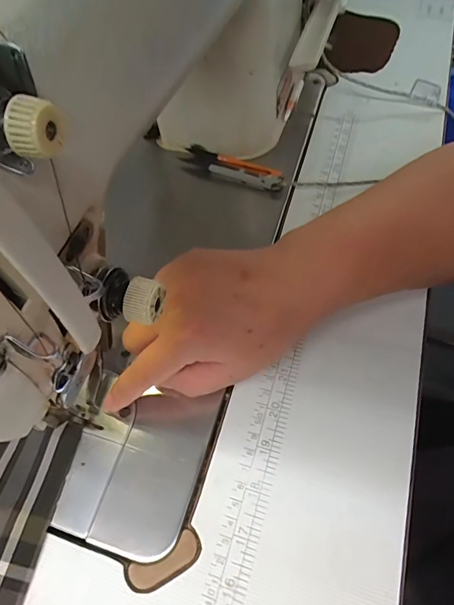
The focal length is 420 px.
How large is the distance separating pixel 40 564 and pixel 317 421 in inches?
7.26

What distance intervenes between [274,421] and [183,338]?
8.6cm

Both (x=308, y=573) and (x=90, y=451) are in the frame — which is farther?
(x=90, y=451)

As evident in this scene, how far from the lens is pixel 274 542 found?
0.24 m

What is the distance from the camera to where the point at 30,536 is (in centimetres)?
25.0

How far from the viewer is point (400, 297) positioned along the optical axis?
29.5 cm

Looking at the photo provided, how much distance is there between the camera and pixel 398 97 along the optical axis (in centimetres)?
39.5

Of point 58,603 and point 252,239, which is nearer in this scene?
point 58,603

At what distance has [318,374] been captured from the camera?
285 millimetres

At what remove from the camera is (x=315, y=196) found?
1.182 ft

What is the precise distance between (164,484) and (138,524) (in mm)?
26

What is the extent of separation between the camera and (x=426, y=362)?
89.2cm

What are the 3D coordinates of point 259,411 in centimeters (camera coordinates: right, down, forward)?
(2.1, 7.2, 27.6)

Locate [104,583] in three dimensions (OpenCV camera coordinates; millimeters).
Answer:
(-69, 158, 236)

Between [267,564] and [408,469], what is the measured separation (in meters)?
0.10

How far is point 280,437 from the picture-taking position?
26.8 cm

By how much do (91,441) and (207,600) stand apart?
11.5 centimetres

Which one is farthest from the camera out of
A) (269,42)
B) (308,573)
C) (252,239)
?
(252,239)

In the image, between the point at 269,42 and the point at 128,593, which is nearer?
the point at 128,593

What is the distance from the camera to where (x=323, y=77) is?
0.42 m

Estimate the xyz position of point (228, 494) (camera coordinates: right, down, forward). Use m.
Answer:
(0.001, 0.116, 0.253)

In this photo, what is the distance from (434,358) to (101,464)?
2.680 ft

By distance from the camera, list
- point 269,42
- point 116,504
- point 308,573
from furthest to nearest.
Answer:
1. point 269,42
2. point 116,504
3. point 308,573
